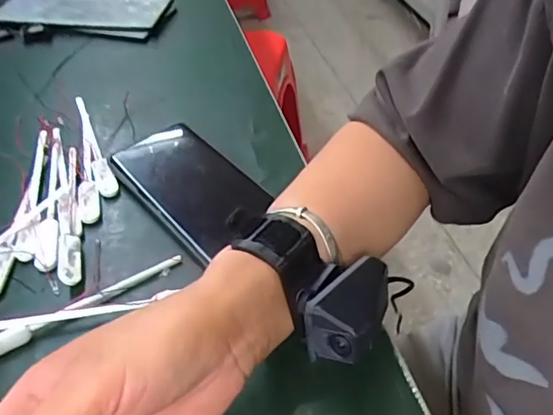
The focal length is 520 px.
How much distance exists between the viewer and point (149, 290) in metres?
0.338

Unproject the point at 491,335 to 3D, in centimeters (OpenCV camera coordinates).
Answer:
(12.7, 7.5, 30.1)

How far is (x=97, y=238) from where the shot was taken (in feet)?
1.254

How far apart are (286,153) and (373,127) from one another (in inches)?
4.27

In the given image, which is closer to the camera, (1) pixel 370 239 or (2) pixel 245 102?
(1) pixel 370 239

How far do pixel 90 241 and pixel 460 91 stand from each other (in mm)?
273

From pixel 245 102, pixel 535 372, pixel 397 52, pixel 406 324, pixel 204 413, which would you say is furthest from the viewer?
pixel 397 52

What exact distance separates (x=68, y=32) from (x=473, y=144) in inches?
19.67

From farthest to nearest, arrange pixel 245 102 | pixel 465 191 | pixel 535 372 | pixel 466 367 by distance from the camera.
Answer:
1. pixel 245 102
2. pixel 466 367
3. pixel 465 191
4. pixel 535 372

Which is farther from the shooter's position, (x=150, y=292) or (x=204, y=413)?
(x=150, y=292)

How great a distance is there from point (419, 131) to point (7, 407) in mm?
261

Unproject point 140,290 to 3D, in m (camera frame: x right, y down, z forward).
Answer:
(-0.088, 0.054, 0.339)

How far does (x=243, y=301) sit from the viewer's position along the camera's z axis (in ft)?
0.786

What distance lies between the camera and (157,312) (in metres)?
0.226

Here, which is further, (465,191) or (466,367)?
(466,367)

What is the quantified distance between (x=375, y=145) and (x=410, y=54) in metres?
0.069

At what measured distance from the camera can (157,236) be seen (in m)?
0.375

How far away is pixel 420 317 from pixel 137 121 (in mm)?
899

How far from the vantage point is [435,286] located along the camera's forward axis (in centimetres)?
118.8

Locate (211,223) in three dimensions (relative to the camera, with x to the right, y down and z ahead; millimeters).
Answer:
(-46, 11, 366)

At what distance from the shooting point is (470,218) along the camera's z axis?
37.0cm

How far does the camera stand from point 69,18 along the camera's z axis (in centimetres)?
60.4

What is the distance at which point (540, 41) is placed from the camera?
247 millimetres
